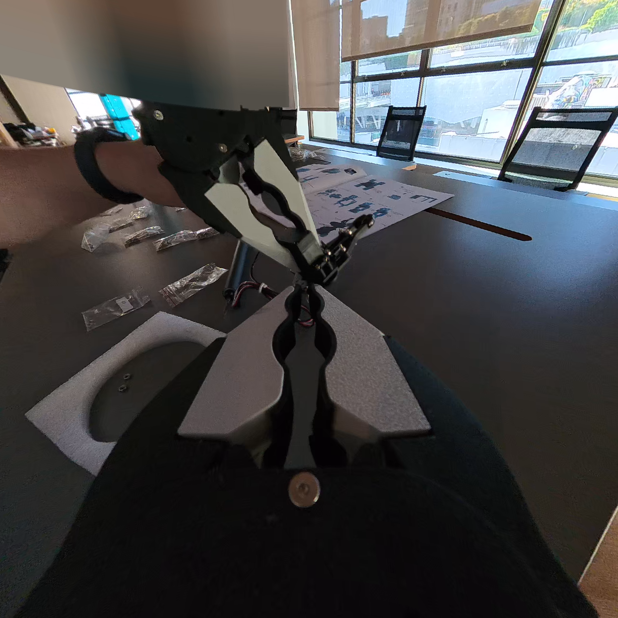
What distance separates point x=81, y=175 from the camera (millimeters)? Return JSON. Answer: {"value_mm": 234}
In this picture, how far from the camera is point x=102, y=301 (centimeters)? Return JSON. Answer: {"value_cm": 30.1}
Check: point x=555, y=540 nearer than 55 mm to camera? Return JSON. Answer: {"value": false}
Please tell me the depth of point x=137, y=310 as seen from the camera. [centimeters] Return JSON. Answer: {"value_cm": 28.1}
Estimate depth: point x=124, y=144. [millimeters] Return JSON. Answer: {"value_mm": 226}
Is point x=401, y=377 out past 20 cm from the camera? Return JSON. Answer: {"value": false}
